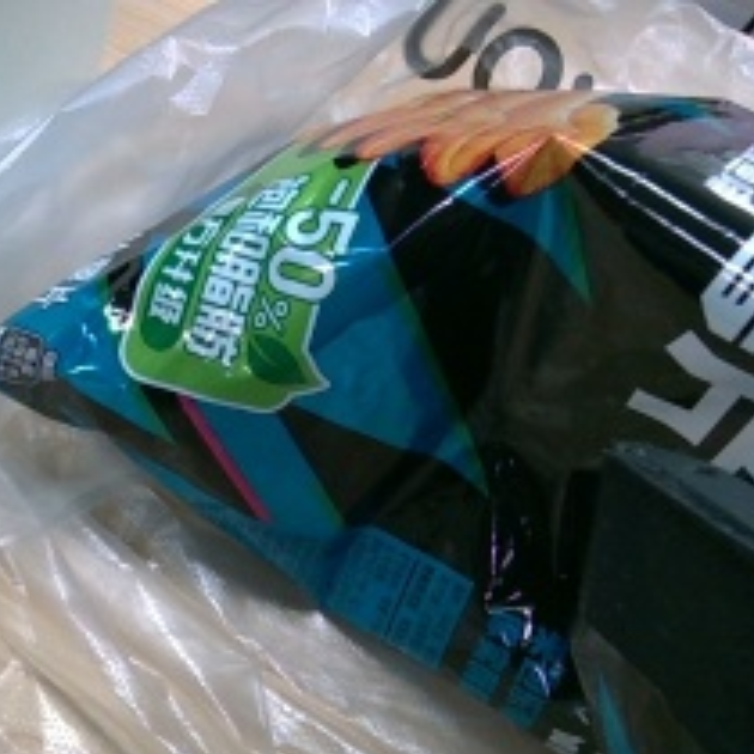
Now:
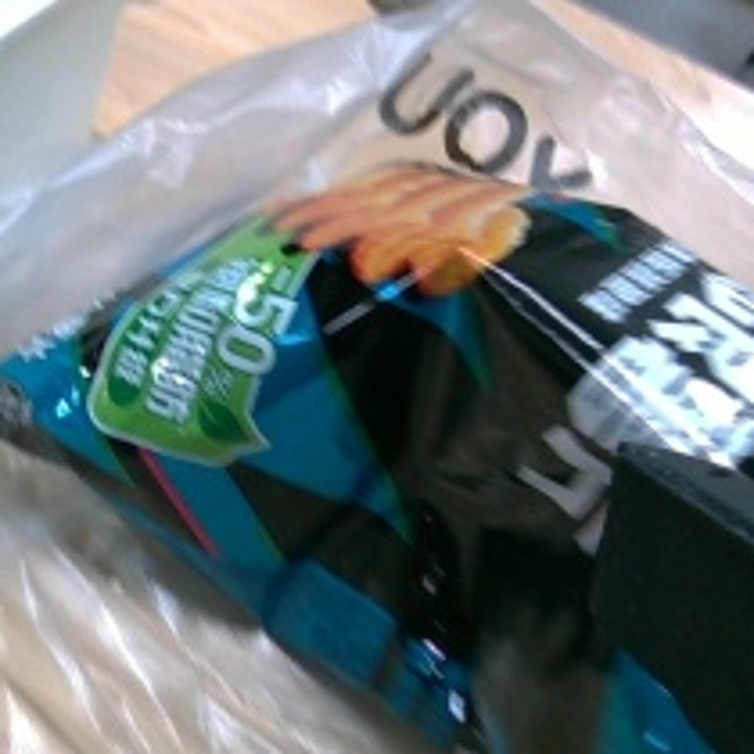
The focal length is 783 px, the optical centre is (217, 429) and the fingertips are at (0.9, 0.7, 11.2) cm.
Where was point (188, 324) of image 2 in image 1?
[232, 251]
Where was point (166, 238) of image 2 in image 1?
[193, 177]
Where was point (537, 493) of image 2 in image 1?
[651, 422]
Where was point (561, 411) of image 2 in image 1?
[692, 312]
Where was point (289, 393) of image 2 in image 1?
[351, 322]
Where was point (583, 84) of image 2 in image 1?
[623, 12]
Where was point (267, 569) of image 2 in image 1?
[324, 534]
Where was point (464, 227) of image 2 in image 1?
[549, 120]
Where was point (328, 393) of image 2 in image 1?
[397, 319]
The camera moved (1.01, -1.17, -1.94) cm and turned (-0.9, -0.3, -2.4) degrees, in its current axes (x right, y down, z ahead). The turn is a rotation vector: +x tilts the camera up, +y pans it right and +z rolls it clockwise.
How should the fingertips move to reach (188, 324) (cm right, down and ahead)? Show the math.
Same point in image 1: (232, 251)
Lens distortion: small
With the camera's turn undone = (232, 251) rotated by (0.9, 0.3, 2.4) degrees = (244, 239)
Disparity in y = 239 - 324 = -85 px
Pixels from centre = 239 - 429 = -190 px
Depth = (focal length * move down - pixels from centre * move ahead) / disparity = (783 * (-1.17) - (-190) * (-1.94)) / (-85) = (-916.11 - 368.6) / (-85) = -1284.71 / (-85) = 15.1 cm
Right of the camera = (x - centre x) * depth / focal length = (188 - 217) * 15.1 / 783 = -0.6 cm
Down from the camera = (y - centre y) * depth / focal length = (324 - 429) * 15.1 / 783 = -2.0 cm
From the fingertips = (right, down, depth) - fingertips = (-0.6, -2.0, 15.1) - (0.9, 0.7, 11.2) = (-1.5, -2.7, 3.9) cm
Is that point where the fingertips would close? no
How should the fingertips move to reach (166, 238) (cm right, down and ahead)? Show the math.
Same point in image 1: (193, 177)
Lens distortion: small
With the camera's turn undone = (193, 177) rotated by (0.9, 0.3, 2.4) degrees = (208, 163)
Disparity in y = 163 - 238 = -75 px
Pixels from centre = 163 - 429 = -266 px
Depth = (focal length * move down - pixels from centre * move ahead) / disparity = (783 * (-1.17) - (-266) * (-1.94)) / (-75) = (-916.11 - 516.04) / (-75) = -1432.15 / (-75) = 19.1 cm
Right of the camera = (x - centre x) * depth / focal length = (166 - 217) * 19.1 / 783 = -1.2 cm
Down from the camera = (y - centre y) * depth / focal length = (238 - 429) * 19.1 / 783 = -4.7 cm
From the fingertips = (right, down, depth) - fingertips = (-1.2, -4.7, 19.1) - (0.9, 0.7, 11.2) = (-2.1, -5.4, 7.9) cm
Is that point where the fingertips would close? no
